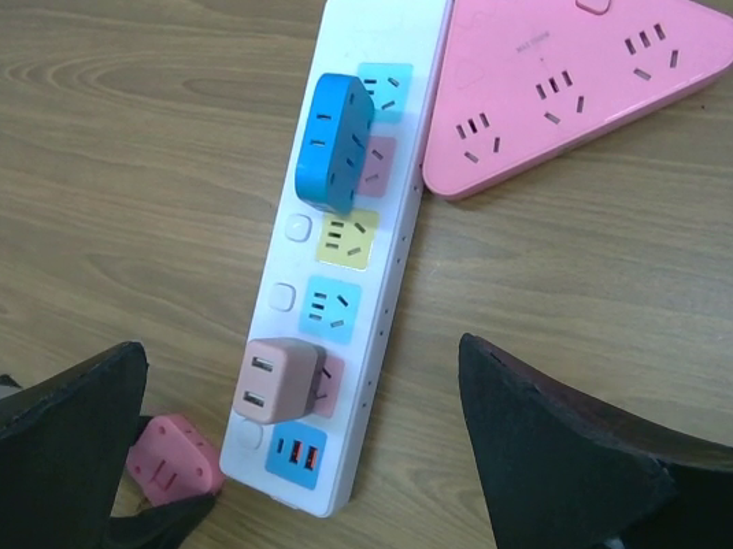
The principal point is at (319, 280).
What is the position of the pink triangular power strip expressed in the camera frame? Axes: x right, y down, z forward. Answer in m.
(0.118, -0.109, 0.253)

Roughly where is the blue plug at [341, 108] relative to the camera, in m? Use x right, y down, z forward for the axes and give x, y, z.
(0.011, -0.079, 0.249)

